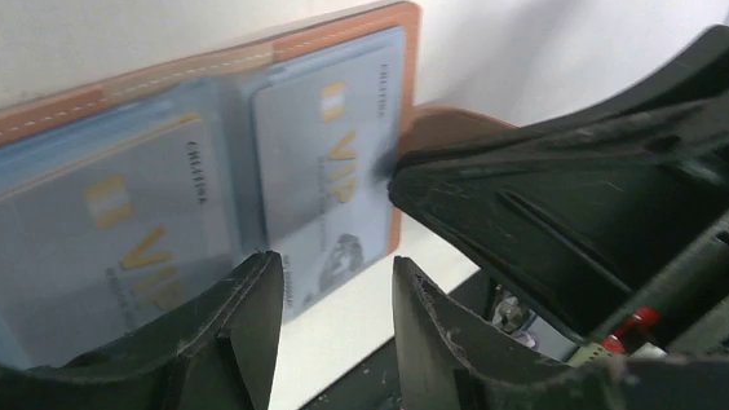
The white VIP card near column 84, row 252 should sit in the middle of the final image. Trimming is not allowed, only adding canvas: which side, right or left?
Left.
If a grasp were aimed at the exact centre of this view, on which side of the gripper would the card holder near column 93, row 205 be, right or left?
Left.
Which half of the picture (left or right) would you mask so that the part of the card holder near column 93, row 205 stays visible?
Right.
